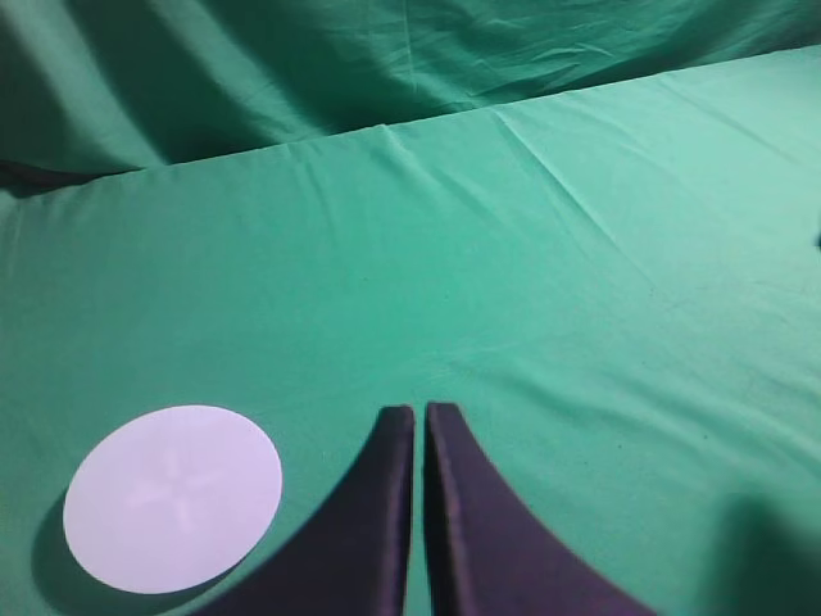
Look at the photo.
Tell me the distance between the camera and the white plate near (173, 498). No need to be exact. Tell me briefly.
367 mm.
